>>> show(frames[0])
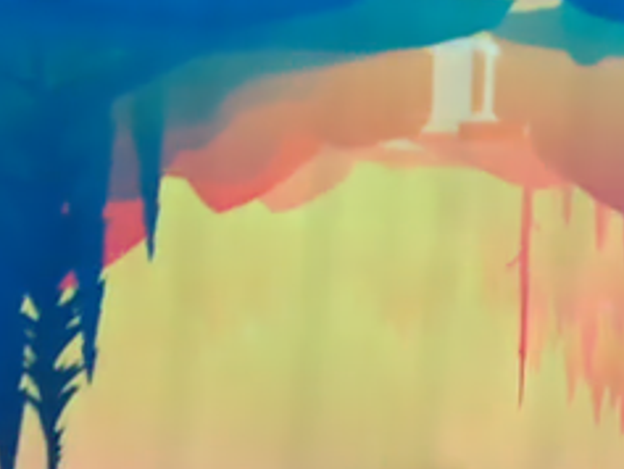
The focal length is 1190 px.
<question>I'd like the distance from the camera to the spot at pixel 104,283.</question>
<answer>Roughly 38.9 cm.</answer>
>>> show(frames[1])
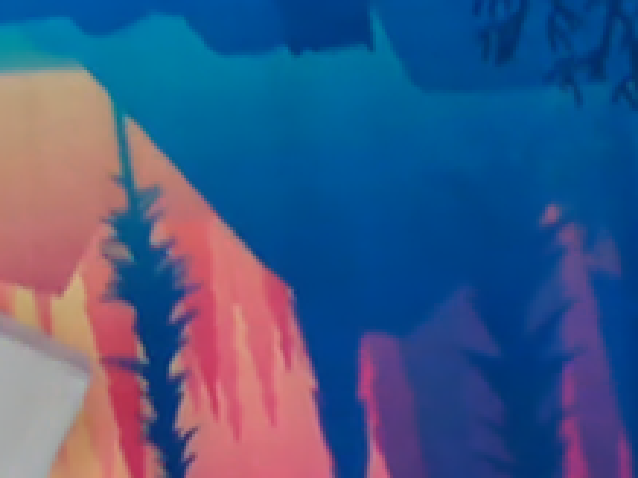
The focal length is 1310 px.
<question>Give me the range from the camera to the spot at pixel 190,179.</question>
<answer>Roughly 30.5 cm.</answer>
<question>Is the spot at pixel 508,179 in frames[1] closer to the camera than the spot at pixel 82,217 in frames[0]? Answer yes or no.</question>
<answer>Yes.</answer>
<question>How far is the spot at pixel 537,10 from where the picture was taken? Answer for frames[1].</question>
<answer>Roughly 31.7 cm.</answer>
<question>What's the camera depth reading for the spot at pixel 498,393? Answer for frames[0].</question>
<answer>Roughly 38.8 cm.</answer>
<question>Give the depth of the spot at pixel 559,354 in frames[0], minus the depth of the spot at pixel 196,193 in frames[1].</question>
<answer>8.0 cm.</answer>
